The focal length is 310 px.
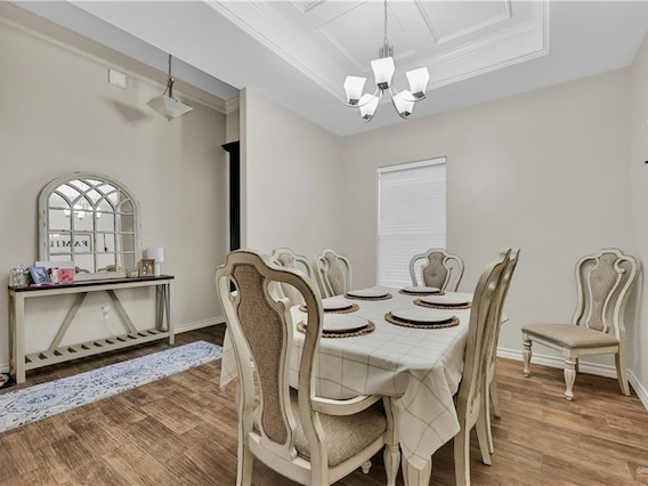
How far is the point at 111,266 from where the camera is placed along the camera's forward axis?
349 cm

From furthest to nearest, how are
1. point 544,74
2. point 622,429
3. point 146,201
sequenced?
point 146,201 > point 544,74 > point 622,429

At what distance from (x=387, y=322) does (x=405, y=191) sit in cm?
255

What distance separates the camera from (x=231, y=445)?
5.77 ft

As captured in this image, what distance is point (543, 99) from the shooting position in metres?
2.88

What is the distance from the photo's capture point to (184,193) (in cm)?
414

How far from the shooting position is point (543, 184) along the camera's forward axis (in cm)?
286

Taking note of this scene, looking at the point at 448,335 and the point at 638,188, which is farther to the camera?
the point at 638,188

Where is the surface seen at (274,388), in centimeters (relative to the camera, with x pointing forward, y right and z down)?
(103, -16, 49)

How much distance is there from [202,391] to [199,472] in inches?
36.8

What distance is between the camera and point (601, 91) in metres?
2.60

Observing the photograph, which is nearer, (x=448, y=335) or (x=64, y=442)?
(x=448, y=335)

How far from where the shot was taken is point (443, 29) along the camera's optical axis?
2594mm

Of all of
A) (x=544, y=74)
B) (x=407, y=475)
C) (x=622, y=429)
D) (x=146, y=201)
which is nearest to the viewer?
(x=407, y=475)

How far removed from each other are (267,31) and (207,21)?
0.47 metres

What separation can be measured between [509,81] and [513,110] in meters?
0.34

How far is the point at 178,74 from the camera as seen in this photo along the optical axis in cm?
366

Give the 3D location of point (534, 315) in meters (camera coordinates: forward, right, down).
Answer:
(2.89, 2.05, 0.71)

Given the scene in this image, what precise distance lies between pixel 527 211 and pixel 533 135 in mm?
750

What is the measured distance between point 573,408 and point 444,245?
186cm

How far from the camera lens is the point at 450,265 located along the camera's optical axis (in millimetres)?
2961

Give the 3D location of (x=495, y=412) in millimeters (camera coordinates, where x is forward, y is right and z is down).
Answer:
(1963, 1130, 1113)
